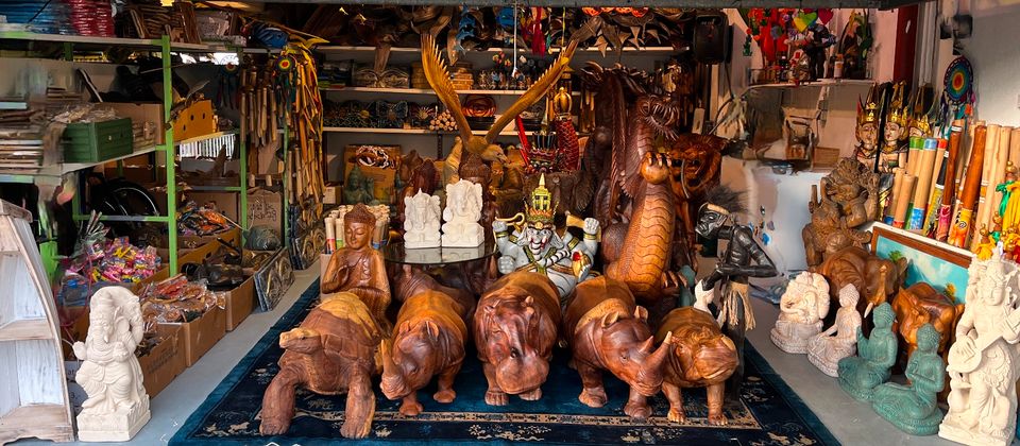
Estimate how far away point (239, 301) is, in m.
5.438
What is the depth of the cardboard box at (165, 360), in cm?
432.4
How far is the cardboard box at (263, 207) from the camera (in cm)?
694.5
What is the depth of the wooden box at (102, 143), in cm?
428.9
